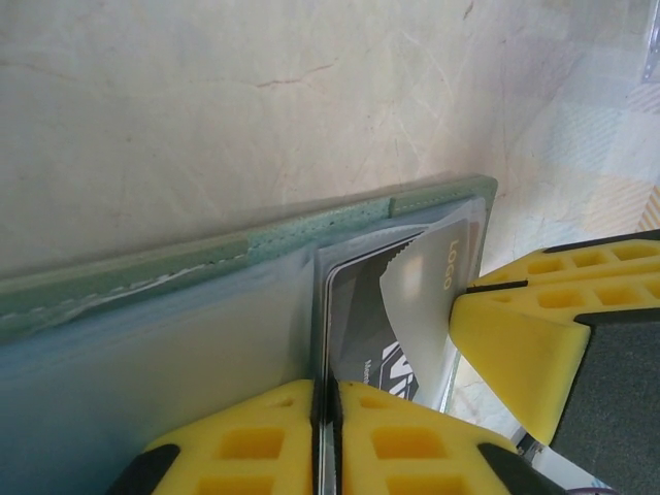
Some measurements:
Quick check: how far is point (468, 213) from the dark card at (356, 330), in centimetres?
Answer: approx 5.4 centimetres
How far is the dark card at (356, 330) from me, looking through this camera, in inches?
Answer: I'd estimate 3.8 inches.
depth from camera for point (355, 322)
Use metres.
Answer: It's roughly 0.096 metres from the lens.
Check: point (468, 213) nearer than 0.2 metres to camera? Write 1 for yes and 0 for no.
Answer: 1
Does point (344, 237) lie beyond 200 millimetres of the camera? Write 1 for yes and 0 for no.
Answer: 0
